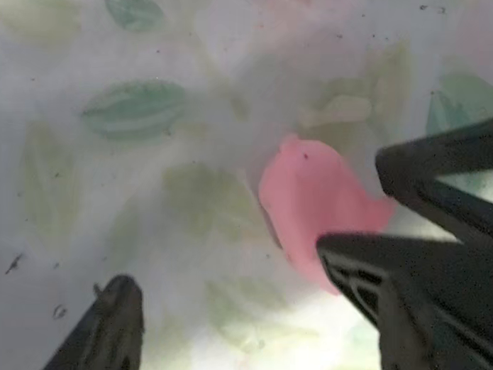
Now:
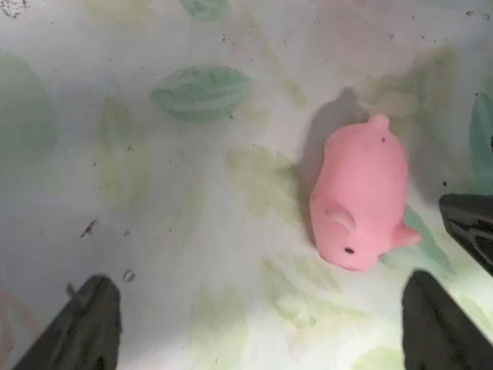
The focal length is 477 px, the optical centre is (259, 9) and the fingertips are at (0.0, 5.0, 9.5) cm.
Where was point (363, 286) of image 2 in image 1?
[315, 304]
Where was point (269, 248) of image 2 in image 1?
[212, 272]
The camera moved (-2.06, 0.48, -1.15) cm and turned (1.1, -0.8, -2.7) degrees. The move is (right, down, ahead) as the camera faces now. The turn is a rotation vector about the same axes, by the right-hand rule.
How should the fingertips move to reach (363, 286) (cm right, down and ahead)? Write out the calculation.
In image 1: (315, 304)
Lens distortion: small
Corrected for the turn = (315, 304) rotated by (-1.1, 0.8, 2.7) degrees = (308, 320)
Disparity in x = 308 - 363 = -55 px
Pixels from centre = 308 - 259 = 49 px
Depth = (focal length · move right - pixels from centre · move ahead) / disparity = (477 · (-2.06) - 49 · (-1.15)) / (-55) = (-982.62 - (-56.35)) / (-55) = -926.27 / (-55) = 16.8 cm
Right of the camera ≈ 3.7 cm
Down from the camera ≈ 9.0 cm
Offset = (right, down, depth) - fingertips = (3.7, 9.0, 16.8) - (0.0, 5.0, 9.5) = (3.7, 4.0, 7.3) cm
Between the fingers? no
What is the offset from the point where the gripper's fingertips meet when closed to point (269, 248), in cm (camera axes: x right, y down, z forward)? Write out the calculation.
In image 1: (212, 272)
Lens distortion: small
Corrected for the turn = (212, 272) rotated by (-1.1, 0.8, 2.7) degrees = (206, 281)
Disparity in x = 206 - 269 = -63 px
Pixels from centre = 206 - 259 = -53 px
Depth = (focal length · move right - pixels from centre · move ahead) / disparity = (477 · (-2.06) - (-53) · (-1.15)) / (-63) = (-982.62 - 60.95) / (-63) = -1043.57 / (-63) = 16.6 cm
Right of the camera ≈ 0.4 cm
Down from the camera ≈ 7.7 cm
Offset = (right, down, depth) - fingertips = (0.4, 7.7, 16.6) - (0.0, 5.0, 9.5) = (0.4, 2.7, 7.1) cm
Between the fingers? no
